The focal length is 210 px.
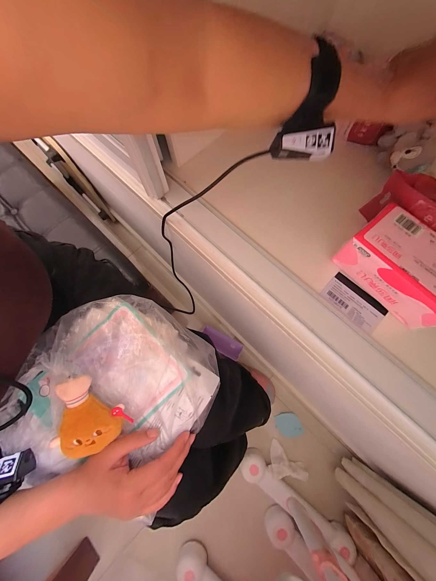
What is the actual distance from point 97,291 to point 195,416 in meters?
0.27

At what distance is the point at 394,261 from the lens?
24.8 cm

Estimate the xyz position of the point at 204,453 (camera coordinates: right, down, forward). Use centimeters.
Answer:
(-2.6, 32.1, 40.6)

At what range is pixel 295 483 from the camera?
680mm

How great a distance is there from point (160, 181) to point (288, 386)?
29.03 inches

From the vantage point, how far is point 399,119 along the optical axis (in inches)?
10.40

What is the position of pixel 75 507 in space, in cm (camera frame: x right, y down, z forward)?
(-17.3, 26.4, 25.0)

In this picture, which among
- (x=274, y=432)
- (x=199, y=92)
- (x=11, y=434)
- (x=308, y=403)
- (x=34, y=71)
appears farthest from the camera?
(x=274, y=432)

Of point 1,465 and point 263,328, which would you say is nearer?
point 1,465

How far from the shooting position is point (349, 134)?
1.258 feet

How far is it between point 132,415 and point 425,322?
1.321 ft

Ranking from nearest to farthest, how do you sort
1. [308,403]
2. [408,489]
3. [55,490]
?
[55,490] < [408,489] < [308,403]

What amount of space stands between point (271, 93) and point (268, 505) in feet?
3.39

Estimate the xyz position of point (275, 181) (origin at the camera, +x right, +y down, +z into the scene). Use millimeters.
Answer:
(98, -185, 350)

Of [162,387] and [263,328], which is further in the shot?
[263,328]

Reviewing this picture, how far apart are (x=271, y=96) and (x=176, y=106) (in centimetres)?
10.1

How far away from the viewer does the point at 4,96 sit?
0.384 feet

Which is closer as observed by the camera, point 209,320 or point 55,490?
point 55,490

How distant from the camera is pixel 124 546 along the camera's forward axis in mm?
671

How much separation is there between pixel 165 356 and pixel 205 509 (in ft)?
2.67

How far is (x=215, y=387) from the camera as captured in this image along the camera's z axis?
31.9 cm

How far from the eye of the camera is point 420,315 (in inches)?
10.04

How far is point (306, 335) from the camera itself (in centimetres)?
28.7
